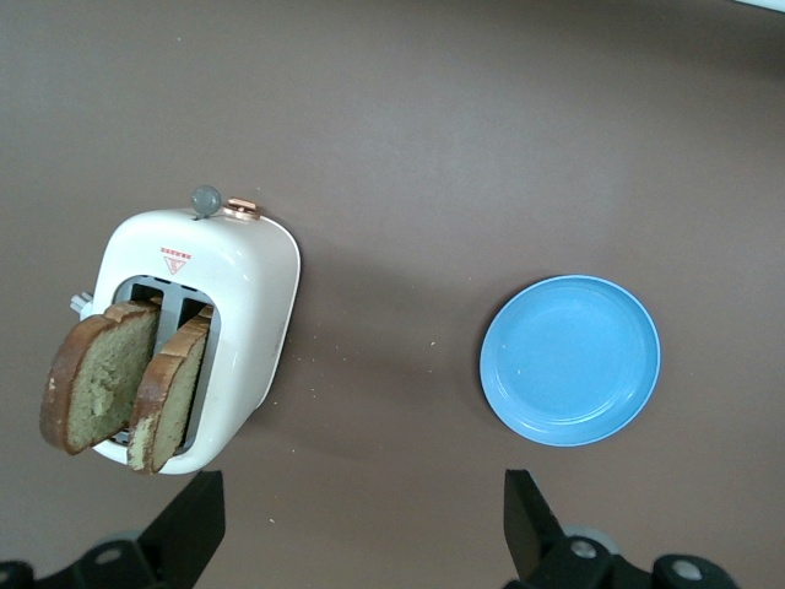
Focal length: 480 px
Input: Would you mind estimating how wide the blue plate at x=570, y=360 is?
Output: 20.0 cm
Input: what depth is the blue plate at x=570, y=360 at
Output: 54.1 cm
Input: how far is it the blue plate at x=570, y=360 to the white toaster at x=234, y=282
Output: 37.6 cm
